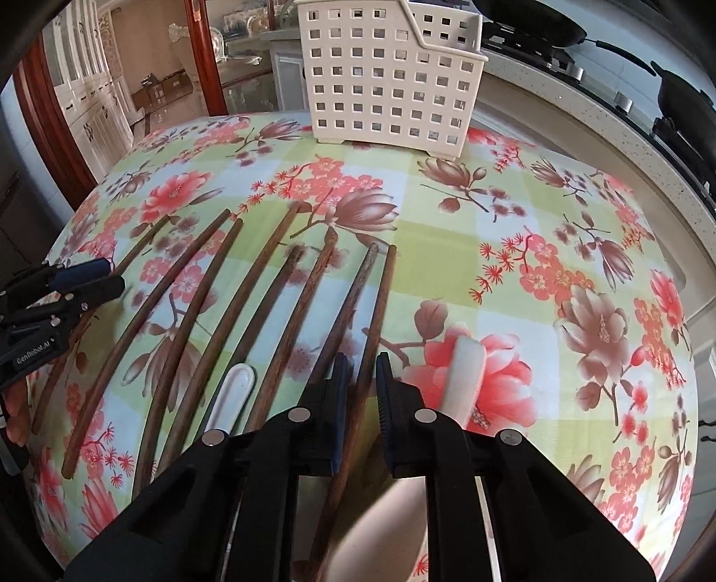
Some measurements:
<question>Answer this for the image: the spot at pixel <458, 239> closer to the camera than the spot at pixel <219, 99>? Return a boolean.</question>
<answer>true</answer>
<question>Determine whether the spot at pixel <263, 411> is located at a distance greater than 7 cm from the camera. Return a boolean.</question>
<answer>true</answer>
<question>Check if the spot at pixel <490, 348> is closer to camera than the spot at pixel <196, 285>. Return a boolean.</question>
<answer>true</answer>
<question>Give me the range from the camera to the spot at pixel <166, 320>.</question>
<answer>14.1 cm</answer>
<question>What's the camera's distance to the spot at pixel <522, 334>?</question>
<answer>13.7 cm</answer>
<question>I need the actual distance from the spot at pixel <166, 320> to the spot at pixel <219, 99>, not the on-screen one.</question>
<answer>128.6 cm</answer>
